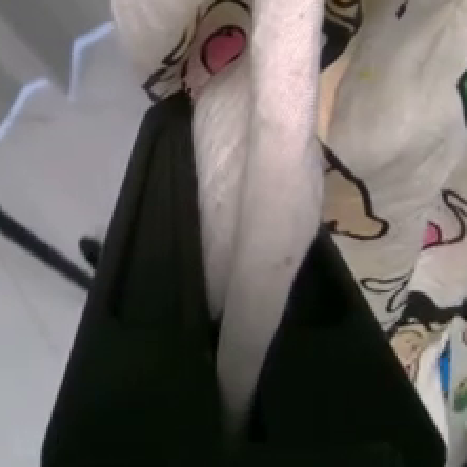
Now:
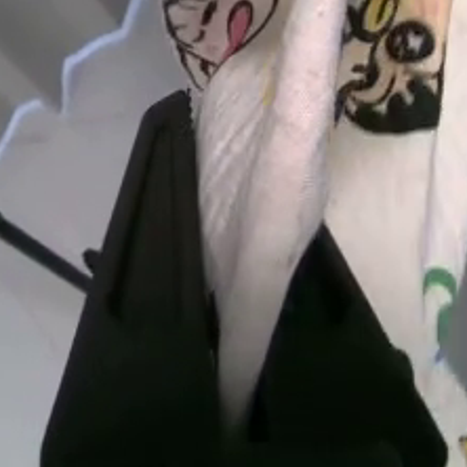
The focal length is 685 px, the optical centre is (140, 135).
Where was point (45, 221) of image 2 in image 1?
[44, 204]
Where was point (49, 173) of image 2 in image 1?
[52, 155]
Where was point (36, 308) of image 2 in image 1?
[30, 290]
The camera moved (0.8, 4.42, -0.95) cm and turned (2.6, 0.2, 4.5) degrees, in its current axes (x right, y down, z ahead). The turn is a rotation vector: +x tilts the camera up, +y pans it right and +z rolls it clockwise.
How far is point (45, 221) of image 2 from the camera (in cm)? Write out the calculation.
In image 1: (44, 204)
Lens distortion: small
Without the rotation = (44, 204) rotated by (-2.6, -0.2, -4.5) degrees = (48, 243)
Parallax in y = 243 - 221 = 22 px
Pixels from centre = 243 - 135 = 108 px
Depth = (focal length × move down - pixels from centre × move ahead) / parallax = (685 × 4.42 - 108 × (-0.95)) / 22 = (3027.7 - (-102.6)) / 22 = 3130.3 / 22 = 142.3 cm
